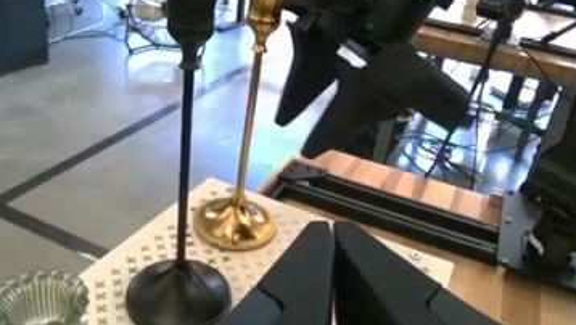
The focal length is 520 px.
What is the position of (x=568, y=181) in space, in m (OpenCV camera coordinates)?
(0.332, 0.022, 0.614)

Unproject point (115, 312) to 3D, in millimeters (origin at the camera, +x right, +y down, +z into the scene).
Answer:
(-113, 98, 339)

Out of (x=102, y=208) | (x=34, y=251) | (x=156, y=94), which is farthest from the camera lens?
(x=156, y=94)

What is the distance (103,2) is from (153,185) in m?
3.056

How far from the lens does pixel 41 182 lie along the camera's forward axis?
2.252m

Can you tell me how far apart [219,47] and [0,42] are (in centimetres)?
161.9

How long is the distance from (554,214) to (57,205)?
1.954 meters

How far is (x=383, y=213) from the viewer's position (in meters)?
0.756

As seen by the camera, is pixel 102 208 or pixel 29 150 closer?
pixel 102 208

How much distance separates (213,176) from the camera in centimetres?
247.5

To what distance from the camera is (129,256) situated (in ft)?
1.276

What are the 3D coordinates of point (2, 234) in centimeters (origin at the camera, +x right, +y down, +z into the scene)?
(-106.0, 26.5, 192.1)

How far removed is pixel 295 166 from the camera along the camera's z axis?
0.839 m

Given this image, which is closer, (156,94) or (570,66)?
(570,66)

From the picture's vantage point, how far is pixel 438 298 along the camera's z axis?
71 millimetres

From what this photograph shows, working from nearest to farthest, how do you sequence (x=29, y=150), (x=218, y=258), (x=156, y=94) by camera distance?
(x=218, y=258) → (x=29, y=150) → (x=156, y=94)

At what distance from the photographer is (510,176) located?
2.647m

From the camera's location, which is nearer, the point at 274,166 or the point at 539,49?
the point at 539,49

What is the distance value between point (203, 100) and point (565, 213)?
2786 millimetres

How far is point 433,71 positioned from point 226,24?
4.606 metres

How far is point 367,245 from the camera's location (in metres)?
0.092

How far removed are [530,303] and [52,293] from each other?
58.4 centimetres

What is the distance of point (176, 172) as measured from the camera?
2.452m
